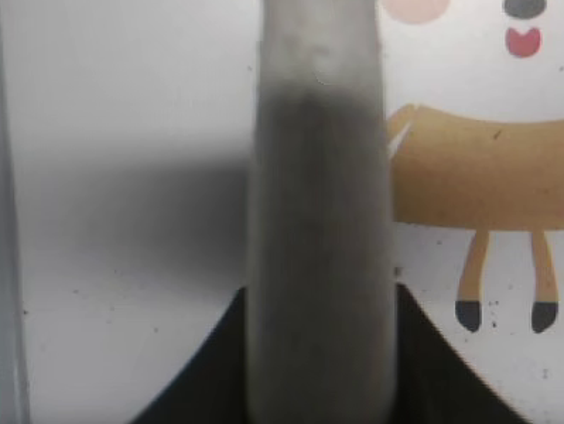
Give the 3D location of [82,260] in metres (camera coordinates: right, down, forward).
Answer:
(-0.044, 0.011, 0.159)

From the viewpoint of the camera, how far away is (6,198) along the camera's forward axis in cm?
15.9

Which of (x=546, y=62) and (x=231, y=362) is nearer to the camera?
(x=231, y=362)

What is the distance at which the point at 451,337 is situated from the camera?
152 millimetres

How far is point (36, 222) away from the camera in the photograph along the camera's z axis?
15.9cm

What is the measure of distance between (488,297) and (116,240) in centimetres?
8.3

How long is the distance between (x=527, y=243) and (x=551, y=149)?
0.068ft

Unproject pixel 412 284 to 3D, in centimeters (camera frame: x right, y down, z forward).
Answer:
(2.9, 1.6, 15.1)

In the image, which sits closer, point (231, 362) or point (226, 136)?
point (231, 362)

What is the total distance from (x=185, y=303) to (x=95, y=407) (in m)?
0.03

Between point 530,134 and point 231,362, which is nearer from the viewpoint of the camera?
point 231,362

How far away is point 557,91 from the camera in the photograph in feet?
0.46

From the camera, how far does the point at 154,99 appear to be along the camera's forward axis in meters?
0.15

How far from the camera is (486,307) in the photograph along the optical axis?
150 millimetres

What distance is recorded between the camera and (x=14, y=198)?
0.521ft

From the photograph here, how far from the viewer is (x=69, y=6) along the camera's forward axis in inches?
5.86

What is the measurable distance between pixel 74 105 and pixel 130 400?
68 mm
